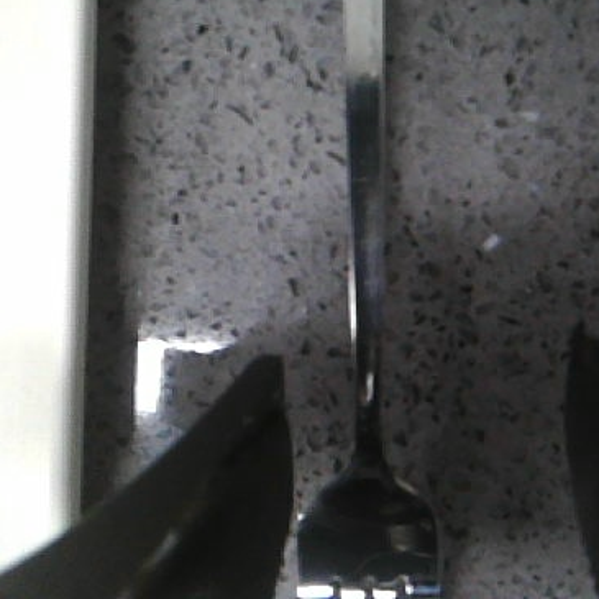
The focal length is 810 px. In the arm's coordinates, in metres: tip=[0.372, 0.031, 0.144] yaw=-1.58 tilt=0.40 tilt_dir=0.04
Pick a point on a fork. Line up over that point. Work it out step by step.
Fork: pixel (370, 529)
Where the gripper would land: (436, 368)
Gap right in the picture: about -0.012 m
Gap up in the picture: about -0.024 m
Picture right, in the arm's axes = (cos(yaw), sin(yaw)) = (cos(-1.58), sin(-1.58)) = (-0.009, -1.000)
Picture up, in the arm's axes = (-sin(yaw), cos(yaw)) = (1.000, -0.009)
Move = gap right * picture right + gap up * picture up = -0.012 * (-0.009, -1.000) + (-0.024) * (1.000, -0.009) = (-0.024, 0.012) m
Target = tip + move = (0.372, 0.031) + (-0.024, 0.012) = (0.348, 0.043) m
Length of the move = sqrt((-0.024)^2 + 0.012^2) = 0.027 m
Already lined up (within 0.02 m)? 0.027 >= 0.02, so no
